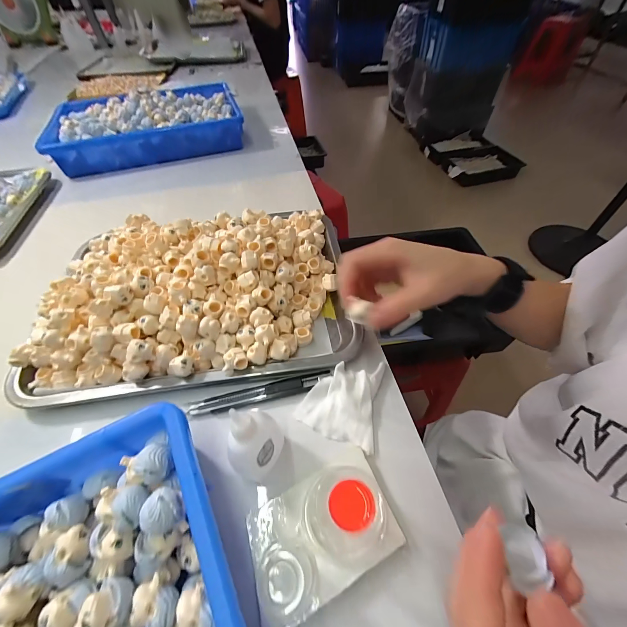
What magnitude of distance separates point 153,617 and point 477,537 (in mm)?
180

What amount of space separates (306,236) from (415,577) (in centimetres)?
34.3

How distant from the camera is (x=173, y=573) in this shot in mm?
188

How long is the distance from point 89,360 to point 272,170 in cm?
52.9

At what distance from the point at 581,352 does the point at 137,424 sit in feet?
1.298

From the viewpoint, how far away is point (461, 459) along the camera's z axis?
0.352 meters

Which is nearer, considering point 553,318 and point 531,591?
point 531,591

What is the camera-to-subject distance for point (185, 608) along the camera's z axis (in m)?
0.160

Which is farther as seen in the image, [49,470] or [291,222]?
[291,222]

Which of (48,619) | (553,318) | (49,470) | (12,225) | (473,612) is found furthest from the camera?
(12,225)

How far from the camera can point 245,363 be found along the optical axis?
0.272m

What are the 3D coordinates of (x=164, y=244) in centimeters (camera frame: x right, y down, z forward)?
(-16.8, -7.7, 32.6)

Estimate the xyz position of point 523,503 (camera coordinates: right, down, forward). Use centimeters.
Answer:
(20.9, 18.9, 28.9)

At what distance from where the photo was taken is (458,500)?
325 mm

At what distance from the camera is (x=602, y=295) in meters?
0.251

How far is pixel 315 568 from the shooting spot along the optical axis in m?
0.194

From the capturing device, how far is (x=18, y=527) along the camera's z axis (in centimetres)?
20.0

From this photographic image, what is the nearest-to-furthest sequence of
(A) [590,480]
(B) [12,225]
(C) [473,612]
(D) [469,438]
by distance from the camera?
(C) [473,612], (A) [590,480], (D) [469,438], (B) [12,225]

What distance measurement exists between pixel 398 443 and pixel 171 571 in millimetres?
186

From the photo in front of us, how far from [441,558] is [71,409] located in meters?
0.334

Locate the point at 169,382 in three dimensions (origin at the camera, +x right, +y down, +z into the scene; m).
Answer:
(-0.136, 0.065, 0.274)

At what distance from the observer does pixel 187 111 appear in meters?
0.577

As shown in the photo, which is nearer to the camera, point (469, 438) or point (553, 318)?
point (553, 318)
